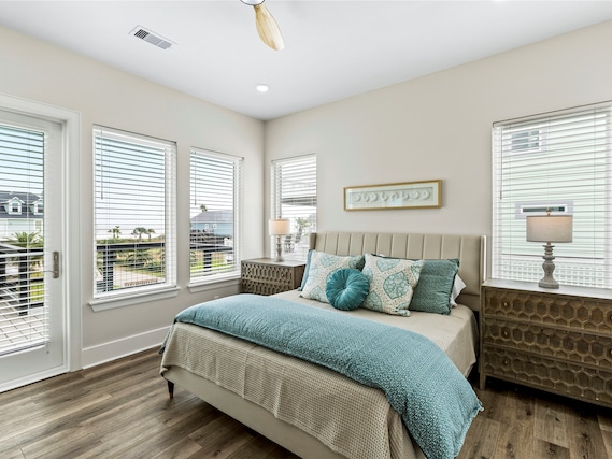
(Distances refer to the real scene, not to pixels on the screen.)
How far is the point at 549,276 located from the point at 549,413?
0.92 m

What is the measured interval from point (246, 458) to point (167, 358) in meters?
0.92

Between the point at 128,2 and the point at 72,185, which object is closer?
the point at 128,2

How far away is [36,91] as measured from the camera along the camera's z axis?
8.55ft

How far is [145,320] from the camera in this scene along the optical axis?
3349 millimetres

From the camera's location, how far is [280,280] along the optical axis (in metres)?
3.78

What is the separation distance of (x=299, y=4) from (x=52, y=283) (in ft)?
9.67

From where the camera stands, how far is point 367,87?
11.4 ft

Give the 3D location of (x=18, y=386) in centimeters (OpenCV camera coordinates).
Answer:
(-224, 122, 256)

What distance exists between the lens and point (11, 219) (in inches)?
101

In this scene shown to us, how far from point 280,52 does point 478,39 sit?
62.8 inches

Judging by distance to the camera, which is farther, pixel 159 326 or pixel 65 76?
pixel 159 326

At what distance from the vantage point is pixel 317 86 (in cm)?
345

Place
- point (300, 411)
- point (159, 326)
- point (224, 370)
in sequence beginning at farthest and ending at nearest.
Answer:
point (159, 326) → point (224, 370) → point (300, 411)

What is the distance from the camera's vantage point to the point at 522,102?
270 centimetres

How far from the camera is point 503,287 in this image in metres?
2.39

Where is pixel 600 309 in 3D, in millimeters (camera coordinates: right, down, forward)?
(1889, 510, 2071)

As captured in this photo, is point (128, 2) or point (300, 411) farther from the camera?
point (128, 2)

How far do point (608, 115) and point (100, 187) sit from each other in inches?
166

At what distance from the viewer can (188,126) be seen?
3.66m

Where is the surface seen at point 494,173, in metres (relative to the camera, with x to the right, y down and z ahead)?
(1.65, -0.49, 2.84)

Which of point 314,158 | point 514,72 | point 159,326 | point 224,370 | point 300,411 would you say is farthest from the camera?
point 314,158

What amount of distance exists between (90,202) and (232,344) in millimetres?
1999
